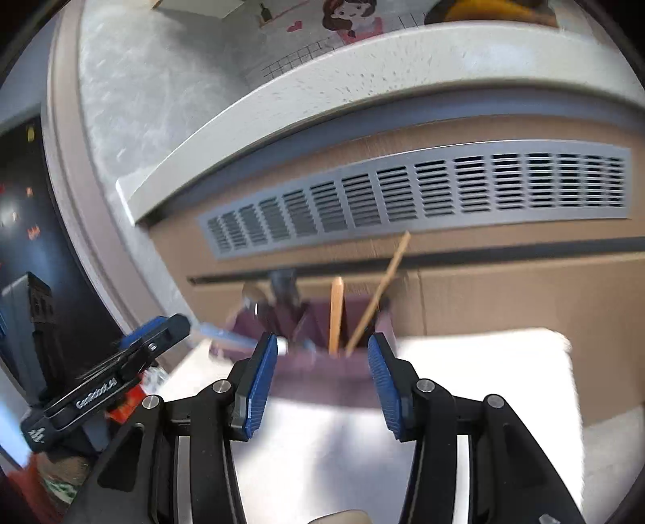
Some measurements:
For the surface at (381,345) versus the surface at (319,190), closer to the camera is the surface at (381,345).
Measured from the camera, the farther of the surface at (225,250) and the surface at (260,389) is the surface at (225,250).
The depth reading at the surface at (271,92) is 183 millimetres.
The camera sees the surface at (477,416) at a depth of 61 millimetres.
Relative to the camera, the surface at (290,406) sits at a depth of 256 millimetres.
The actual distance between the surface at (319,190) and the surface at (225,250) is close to 187 millimetres.
